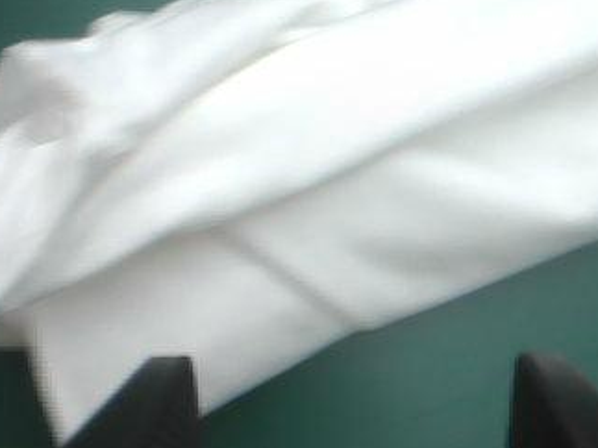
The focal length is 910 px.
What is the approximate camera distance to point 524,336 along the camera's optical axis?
30.9cm

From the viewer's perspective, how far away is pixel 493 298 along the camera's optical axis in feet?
1.017

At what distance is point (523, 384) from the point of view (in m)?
0.109

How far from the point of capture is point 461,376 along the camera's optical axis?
0.306m

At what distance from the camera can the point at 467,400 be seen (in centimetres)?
30.5

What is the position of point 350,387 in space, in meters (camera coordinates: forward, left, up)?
(0.304, -0.017, -0.054)

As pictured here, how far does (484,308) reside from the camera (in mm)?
309

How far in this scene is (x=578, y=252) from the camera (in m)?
0.313

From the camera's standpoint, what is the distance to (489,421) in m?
0.305

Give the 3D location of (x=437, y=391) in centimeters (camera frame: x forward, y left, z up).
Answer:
(30.5, -4.6, -5.6)

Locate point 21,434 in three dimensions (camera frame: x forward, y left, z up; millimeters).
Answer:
(301, 87, -66)

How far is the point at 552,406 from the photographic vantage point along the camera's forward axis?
99 mm
